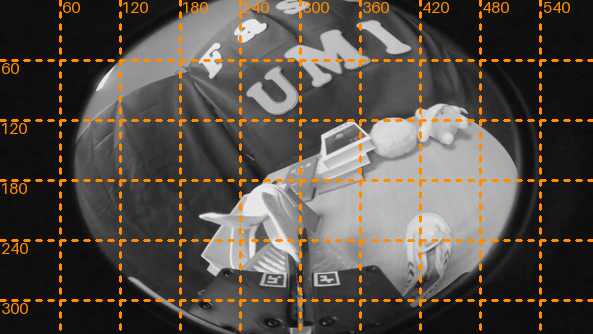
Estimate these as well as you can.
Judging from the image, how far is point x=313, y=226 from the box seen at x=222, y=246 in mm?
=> 256 mm.
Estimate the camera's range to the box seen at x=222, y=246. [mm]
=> 324 mm.
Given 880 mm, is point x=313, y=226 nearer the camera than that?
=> Yes.
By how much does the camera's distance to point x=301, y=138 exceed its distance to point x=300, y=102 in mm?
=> 164 mm.
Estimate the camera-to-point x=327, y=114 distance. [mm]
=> 838 mm.
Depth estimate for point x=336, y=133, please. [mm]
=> 617 mm.
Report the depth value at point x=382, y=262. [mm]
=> 218 mm.
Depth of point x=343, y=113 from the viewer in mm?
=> 797 mm.
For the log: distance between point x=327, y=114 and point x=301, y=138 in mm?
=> 258 mm.
